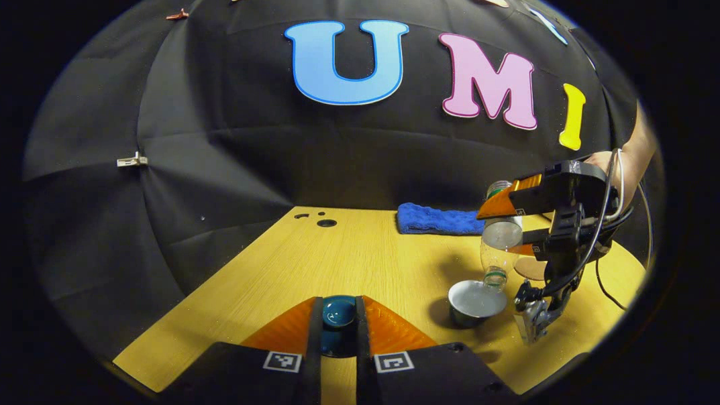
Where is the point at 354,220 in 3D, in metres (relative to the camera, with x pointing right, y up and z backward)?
(-0.015, -0.057, -0.603)

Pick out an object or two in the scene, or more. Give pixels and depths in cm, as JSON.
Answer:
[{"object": "teacup lid", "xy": [339, 312], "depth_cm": 12.2}, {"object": "blue cloth", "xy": [438, 219], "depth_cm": 56.5}, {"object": "worktop", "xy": [334, 257], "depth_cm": 39.8}]

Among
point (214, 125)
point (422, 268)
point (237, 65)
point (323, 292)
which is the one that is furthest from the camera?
point (214, 125)

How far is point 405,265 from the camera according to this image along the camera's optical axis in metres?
0.375

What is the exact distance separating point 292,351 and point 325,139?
56.9 cm

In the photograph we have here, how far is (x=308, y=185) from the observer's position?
64.3cm

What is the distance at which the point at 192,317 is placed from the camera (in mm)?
181

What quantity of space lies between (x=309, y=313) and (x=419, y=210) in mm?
560

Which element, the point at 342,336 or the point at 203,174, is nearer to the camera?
the point at 342,336

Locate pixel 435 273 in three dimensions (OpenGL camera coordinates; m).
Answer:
(0.138, -0.141, -0.347)

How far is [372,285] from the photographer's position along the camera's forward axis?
1.036 ft

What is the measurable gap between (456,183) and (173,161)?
34.34 inches

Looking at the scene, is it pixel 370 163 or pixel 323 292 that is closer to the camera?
pixel 323 292

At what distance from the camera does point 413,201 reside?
25.68 inches

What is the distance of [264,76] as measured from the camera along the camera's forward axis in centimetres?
45.9

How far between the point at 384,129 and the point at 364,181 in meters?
0.183

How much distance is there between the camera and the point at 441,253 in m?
0.418

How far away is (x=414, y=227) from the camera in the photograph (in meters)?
0.527
